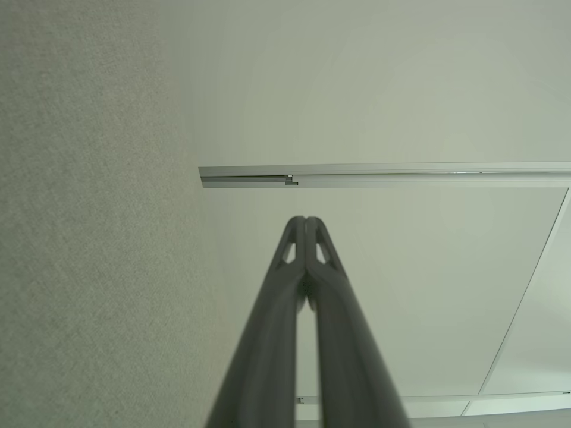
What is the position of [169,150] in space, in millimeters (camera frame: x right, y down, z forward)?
(-133, -74, 347)

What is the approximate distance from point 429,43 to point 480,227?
53.2 cm

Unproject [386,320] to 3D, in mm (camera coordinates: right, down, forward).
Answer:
(359, 376, 1013)

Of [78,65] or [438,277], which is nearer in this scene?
[78,65]

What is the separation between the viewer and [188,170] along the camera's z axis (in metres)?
0.400

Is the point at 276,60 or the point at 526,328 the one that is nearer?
the point at 276,60

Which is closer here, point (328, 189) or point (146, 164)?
point (146, 164)

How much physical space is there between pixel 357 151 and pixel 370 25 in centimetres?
27.4

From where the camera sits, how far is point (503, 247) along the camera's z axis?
827 millimetres

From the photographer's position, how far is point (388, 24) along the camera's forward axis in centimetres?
57.3

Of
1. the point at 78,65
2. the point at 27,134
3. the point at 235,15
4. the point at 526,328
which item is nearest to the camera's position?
the point at 27,134

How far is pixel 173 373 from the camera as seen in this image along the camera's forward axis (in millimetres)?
333

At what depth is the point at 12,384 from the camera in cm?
16.7

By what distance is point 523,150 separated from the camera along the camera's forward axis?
676 mm

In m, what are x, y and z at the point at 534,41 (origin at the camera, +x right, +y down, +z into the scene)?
(0.537, -0.374, 0.554)

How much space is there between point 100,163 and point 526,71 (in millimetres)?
818

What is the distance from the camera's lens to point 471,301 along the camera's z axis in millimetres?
941

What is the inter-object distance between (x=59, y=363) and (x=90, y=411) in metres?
0.054

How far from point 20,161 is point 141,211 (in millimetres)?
116

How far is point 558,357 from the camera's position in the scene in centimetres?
105.4

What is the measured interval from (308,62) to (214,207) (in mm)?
454

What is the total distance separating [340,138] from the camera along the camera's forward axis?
706 mm

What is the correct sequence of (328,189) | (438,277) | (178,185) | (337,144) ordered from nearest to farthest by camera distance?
(178,185)
(337,144)
(328,189)
(438,277)
